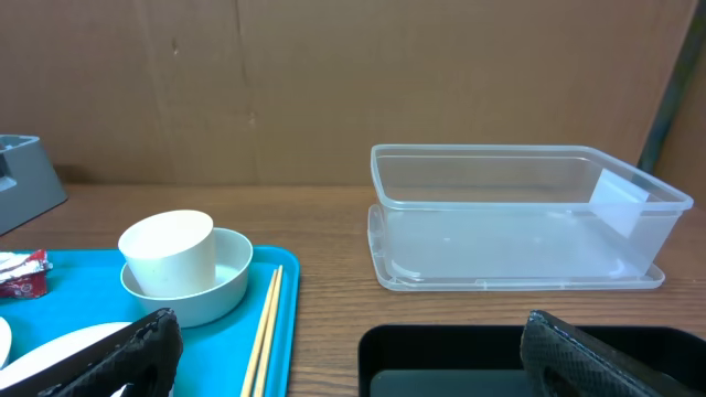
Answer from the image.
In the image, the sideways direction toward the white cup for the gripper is left.
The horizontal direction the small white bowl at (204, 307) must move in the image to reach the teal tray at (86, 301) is left.
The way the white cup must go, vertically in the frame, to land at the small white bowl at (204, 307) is down.
